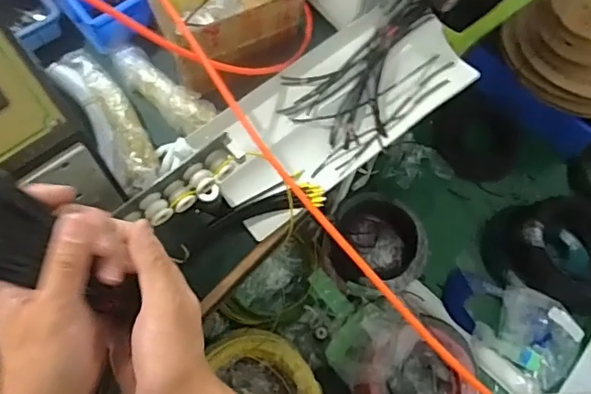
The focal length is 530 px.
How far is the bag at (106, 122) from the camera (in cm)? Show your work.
Edge pixels: (68, 53), (150, 185)
Real size ~ 23.5 cm
Size in the image = sqrt((150 - 68)**2 + (185 - 53)**2) = 155 px
Distance = focal length * real size / size in the image = 530 * 23.5 / 155 = 80.4 cm
